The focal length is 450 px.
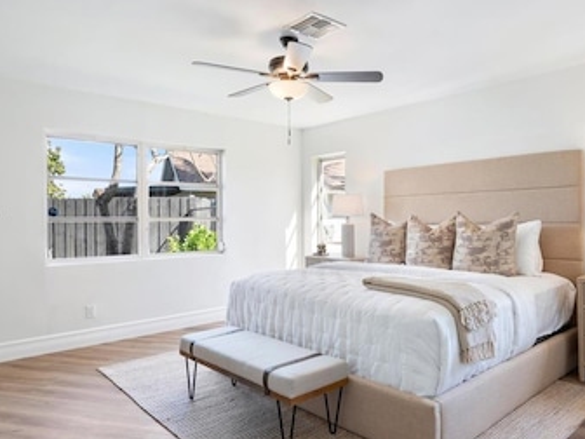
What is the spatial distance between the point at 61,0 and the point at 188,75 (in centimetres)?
141

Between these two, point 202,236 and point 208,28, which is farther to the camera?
point 202,236

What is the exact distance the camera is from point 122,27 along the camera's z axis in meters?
3.07

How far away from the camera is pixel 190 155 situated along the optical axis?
5403mm

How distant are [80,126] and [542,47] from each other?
13.5 feet

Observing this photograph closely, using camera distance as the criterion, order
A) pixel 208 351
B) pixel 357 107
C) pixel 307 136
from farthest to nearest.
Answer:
pixel 307 136 → pixel 357 107 → pixel 208 351

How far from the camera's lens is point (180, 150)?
527cm

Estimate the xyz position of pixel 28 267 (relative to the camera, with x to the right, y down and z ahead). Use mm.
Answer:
(-2313, 423, 4229)

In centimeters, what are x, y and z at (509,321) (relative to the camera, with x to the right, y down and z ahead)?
(131, 61, 259)

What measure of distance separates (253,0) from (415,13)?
3.27 ft

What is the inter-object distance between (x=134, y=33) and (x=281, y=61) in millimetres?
1057

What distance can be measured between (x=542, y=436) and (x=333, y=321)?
1.28 m

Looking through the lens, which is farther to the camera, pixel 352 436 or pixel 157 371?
pixel 157 371

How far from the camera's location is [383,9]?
2.68 m

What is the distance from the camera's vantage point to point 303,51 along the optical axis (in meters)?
2.94

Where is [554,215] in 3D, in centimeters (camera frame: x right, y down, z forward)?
(223, -4, 361)

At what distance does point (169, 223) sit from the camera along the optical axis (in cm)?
523

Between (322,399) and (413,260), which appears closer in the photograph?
(322,399)

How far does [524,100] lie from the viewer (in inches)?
152

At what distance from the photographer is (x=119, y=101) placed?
186 inches

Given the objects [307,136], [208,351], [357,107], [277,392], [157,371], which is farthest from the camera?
[307,136]

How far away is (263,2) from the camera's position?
2.61 meters

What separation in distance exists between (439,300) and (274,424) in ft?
3.97
